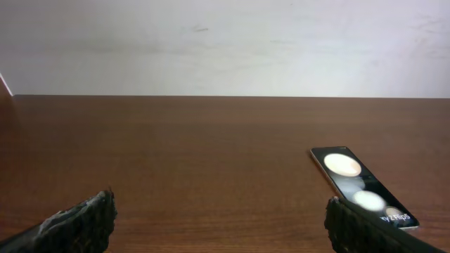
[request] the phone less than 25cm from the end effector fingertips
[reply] No
